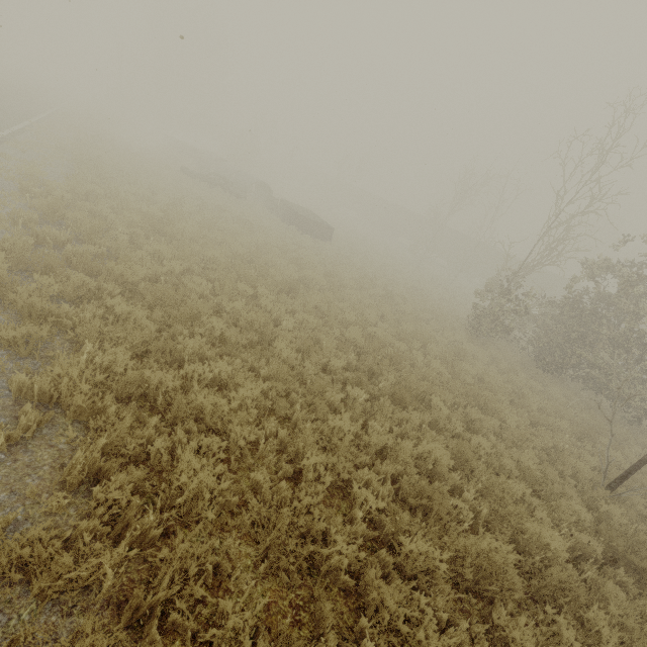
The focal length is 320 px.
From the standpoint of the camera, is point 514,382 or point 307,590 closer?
point 307,590

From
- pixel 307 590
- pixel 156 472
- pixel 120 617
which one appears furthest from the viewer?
pixel 156 472

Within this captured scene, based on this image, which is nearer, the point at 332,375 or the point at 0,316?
the point at 0,316

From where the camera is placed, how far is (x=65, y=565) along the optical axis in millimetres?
2590

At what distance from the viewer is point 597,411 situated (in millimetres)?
13953

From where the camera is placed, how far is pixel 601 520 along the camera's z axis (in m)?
6.84

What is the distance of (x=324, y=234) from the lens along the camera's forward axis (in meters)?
23.2

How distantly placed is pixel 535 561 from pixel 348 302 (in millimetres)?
9448

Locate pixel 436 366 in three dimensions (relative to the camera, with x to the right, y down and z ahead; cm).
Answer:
(368, 140, 1056)

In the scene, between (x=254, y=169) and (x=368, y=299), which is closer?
(x=368, y=299)

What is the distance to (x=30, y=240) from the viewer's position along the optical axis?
22.9ft

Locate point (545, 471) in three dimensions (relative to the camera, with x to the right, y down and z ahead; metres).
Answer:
(5.07, 3.39, 7.39)

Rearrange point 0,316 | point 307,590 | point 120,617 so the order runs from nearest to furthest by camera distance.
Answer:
1. point 120,617
2. point 307,590
3. point 0,316

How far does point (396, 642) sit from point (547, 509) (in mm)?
4896

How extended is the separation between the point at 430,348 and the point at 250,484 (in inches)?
343

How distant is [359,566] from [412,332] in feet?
29.1

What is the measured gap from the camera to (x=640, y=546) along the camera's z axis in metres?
6.07

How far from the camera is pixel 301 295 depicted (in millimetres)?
11273

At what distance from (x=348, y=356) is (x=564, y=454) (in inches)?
236

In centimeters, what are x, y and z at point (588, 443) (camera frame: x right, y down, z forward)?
(819, 370, 998)

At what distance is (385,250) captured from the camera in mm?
33969
